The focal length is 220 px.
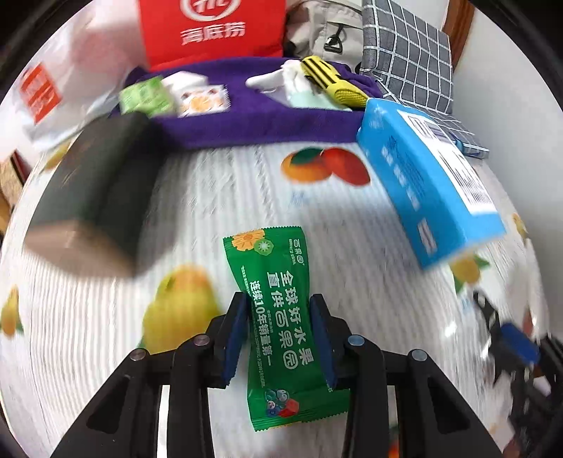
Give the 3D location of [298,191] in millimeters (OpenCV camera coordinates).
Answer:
(16, -43, 167)

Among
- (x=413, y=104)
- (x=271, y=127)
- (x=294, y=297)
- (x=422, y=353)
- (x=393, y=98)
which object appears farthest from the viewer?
(x=413, y=104)

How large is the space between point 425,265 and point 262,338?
130 mm

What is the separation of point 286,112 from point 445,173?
14.0 cm

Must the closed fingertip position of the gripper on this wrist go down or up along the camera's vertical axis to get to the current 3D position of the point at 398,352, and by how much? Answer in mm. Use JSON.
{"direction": "down", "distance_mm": 36}

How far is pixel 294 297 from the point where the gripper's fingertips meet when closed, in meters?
0.012

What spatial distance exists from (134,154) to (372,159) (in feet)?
0.671

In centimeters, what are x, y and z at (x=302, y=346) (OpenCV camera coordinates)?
(1.4, 5.8, 11.3)

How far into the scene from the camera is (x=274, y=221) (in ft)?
0.503

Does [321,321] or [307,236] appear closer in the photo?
[321,321]

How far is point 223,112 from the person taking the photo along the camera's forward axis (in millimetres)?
155

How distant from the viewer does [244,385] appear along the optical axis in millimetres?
103

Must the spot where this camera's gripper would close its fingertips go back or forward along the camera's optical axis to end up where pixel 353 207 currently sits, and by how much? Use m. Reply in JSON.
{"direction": "forward", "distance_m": 0.035}

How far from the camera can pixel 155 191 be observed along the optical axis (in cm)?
15.8

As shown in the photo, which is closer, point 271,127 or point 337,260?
point 337,260

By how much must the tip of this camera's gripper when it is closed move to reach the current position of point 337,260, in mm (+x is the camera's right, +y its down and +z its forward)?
(41, -24, 12)

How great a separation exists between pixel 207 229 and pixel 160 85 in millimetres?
197

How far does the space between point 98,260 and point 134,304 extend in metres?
0.041

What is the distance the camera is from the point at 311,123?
18.0 cm

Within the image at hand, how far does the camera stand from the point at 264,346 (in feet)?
0.367

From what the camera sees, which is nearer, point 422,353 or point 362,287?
point 422,353

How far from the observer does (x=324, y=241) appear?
14.9 cm

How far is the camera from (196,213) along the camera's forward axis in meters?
0.152

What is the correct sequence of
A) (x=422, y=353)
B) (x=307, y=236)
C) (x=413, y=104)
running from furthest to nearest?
1. (x=413, y=104)
2. (x=307, y=236)
3. (x=422, y=353)

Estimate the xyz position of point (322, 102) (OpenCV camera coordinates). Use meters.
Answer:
(0.050, -0.160, 0.201)

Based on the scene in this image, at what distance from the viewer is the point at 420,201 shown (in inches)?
5.24
